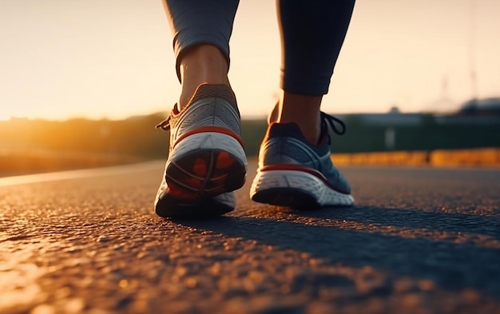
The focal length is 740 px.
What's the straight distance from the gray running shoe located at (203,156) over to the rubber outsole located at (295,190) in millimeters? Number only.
160
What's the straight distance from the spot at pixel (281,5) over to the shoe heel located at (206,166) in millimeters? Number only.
262
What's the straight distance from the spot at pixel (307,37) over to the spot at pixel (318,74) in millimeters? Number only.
51
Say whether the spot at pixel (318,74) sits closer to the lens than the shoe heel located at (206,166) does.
no
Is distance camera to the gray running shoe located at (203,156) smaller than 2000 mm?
yes
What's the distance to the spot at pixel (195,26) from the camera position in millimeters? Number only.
872
